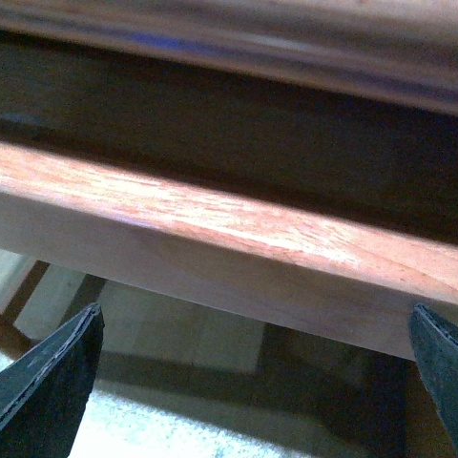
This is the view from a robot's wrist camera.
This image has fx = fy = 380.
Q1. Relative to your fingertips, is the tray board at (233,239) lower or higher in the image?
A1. higher

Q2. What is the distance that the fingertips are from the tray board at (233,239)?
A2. 2.2 centimeters

